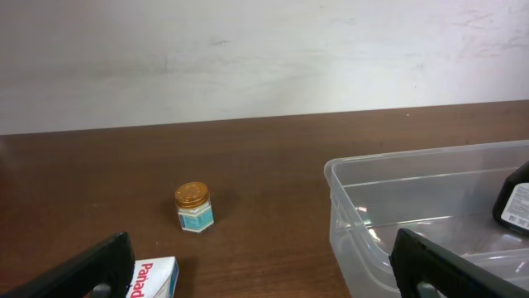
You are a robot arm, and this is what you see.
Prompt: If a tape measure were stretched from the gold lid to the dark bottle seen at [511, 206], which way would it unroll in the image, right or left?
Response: right

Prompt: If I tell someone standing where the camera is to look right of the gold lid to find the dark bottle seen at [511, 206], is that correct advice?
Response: yes

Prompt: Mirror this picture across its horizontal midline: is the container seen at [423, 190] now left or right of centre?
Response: right

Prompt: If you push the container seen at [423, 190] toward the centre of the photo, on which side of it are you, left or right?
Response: right

